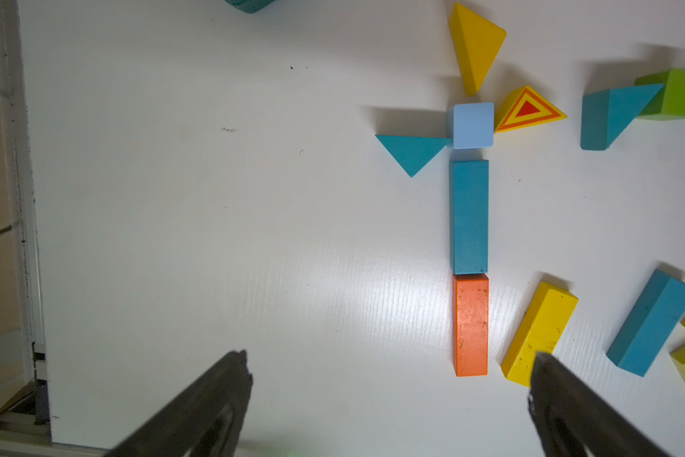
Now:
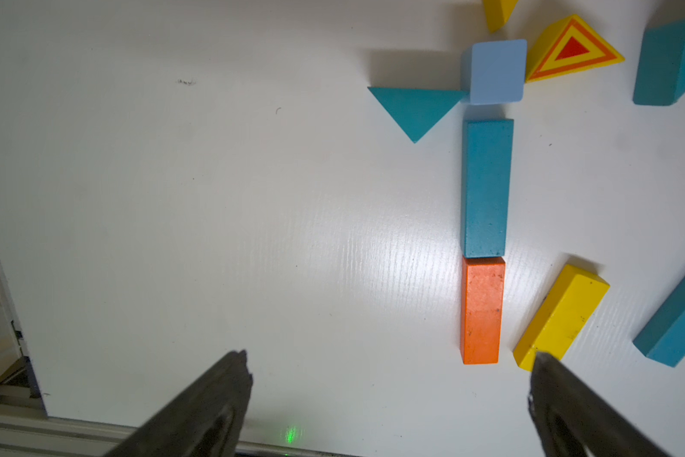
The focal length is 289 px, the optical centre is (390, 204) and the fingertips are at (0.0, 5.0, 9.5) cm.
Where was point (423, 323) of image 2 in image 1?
[419, 338]
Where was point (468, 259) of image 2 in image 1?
[457, 275]
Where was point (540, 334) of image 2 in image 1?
[522, 346]
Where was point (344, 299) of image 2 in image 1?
[348, 316]
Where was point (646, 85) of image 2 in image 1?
[587, 135]
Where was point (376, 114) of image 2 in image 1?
[379, 157]
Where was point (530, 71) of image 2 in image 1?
[498, 124]
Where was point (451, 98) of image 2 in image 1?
[439, 143]
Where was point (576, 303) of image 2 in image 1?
[551, 315]
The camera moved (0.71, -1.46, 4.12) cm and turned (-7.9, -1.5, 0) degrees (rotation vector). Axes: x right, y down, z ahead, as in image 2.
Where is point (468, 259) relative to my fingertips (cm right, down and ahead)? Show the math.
Match in image 1: (457, 275)
Lens distortion: small
Without the rotation = (457, 275) rotated by (7.9, 1.5, 0) degrees = (463, 234)
Parallax in y = 234 - 259 = -25 px
Pixels from centre = 234 - 204 = 30 px
Depth = (focal length * move down - pixels from centre * move ahead) / parallax = (289 * (-1.46) - 30 * 4.12) / (-25) = (-421.94 - 123.6) / (-25) = -545.54 / (-25) = 21.8 cm
Right of the camera: about 5.9 cm
Down from the camera: about 3.9 cm
From the fingertips = (right, down, depth) - fingertips = (5.9, 3.9, 21.8) - (0.0, 5.0, 9.5) = (5.9, -1.1, 12.3) cm
Between the fingers? no
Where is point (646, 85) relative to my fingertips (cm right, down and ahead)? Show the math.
Match in image 1: (587, 135)
Lens distortion: small
Without the rotation = (587, 135) rotated by (7.9, 1.5, 0) degrees = (607, 89)
Parallax in x = 607 - 646 = -39 px
Pixels from centre = 607 - 390 = 217 px
Depth = (focal length * move right - pixels from centre * move ahead) / parallax = (289 * 0.71 - 217 * 4.12) / (-39) = (205.19 - 894.04) / (-39) = -688.85 / (-39) = 17.7 cm
Right of the camera: about 15.8 cm
Down from the camera: about -6.8 cm
From the fingertips = (right, down, depth) - fingertips = (15.8, -6.8, 17.7) - (0.0, 5.0, 9.5) = (15.8, -11.8, 8.2) cm
Between the fingers? no
